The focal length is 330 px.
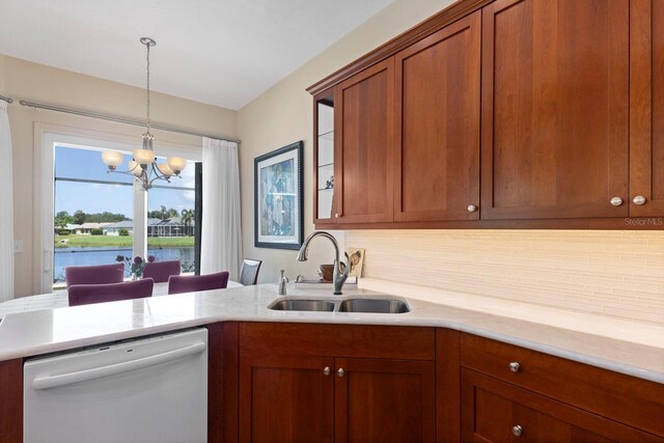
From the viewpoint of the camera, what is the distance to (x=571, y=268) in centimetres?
146

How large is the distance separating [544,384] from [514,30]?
4.51ft

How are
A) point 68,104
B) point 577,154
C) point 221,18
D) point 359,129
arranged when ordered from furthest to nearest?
point 68,104
point 221,18
point 359,129
point 577,154

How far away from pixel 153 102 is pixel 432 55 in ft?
10.8

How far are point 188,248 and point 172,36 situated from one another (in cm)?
249

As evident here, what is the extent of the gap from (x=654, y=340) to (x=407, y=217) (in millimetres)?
1047

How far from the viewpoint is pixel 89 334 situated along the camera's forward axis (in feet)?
4.18

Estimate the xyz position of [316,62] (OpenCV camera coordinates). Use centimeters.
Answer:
(-14, -145, 300)

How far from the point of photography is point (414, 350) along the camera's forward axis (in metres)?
1.47

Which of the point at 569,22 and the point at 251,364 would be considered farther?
the point at 251,364

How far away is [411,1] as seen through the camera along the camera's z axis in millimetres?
2201

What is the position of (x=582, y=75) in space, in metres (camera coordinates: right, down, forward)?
(0.90, -0.52, 1.18)

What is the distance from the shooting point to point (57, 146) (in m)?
3.39

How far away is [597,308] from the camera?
4.55 feet

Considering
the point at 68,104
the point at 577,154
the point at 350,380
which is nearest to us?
the point at 577,154

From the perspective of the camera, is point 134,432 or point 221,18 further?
point 221,18

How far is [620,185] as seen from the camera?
109 centimetres

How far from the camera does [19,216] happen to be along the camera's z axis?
9.99 feet

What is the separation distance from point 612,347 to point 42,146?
173 inches

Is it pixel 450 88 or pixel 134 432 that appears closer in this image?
pixel 134 432

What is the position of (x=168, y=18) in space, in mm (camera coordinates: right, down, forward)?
(-1210, -1506, 2438)

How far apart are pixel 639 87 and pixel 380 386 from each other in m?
1.48

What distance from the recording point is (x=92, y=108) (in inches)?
133
